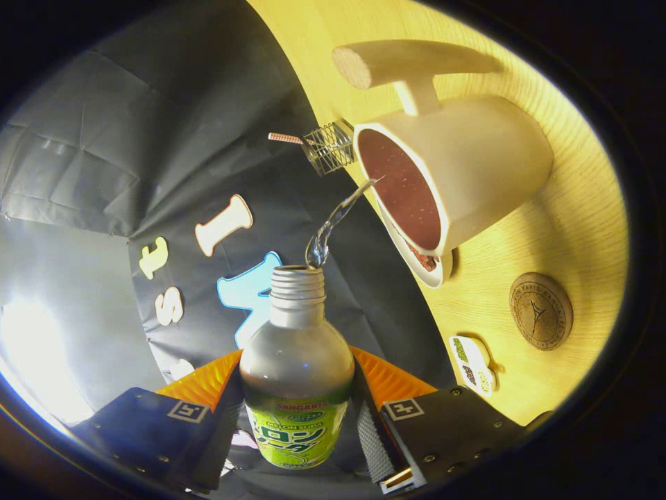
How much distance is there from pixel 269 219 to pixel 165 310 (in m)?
0.73

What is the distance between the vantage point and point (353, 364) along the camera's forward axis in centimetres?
10.9

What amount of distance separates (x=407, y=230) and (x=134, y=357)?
5.399 ft

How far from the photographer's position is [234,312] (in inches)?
28.00

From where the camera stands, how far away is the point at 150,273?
0.91 metres

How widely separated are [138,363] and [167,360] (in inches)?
16.83

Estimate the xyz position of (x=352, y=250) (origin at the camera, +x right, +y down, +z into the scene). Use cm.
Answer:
(5.6, 0.1, 66.0)

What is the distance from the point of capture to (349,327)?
0.61 metres

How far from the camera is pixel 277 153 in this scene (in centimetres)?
81.6

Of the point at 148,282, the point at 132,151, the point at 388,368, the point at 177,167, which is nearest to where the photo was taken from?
the point at 388,368

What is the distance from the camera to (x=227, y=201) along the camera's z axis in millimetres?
830

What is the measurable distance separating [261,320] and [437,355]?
0.56m

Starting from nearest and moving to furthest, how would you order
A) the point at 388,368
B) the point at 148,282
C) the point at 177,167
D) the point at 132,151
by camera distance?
the point at 388,368 → the point at 132,151 → the point at 177,167 → the point at 148,282

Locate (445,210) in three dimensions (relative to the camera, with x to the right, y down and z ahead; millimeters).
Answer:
(37, -15, 67)

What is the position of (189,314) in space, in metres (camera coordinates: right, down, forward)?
(-0.586, 0.307, 0.773)

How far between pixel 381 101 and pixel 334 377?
0.33 metres

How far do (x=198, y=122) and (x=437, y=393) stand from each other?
0.96 meters

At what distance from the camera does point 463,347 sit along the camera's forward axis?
31.4cm

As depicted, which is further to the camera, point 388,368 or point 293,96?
point 293,96

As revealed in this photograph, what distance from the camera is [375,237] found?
652 mm

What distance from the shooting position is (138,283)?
94.3 cm

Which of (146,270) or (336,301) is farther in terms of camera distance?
(146,270)

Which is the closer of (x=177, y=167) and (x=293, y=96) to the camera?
(x=293, y=96)
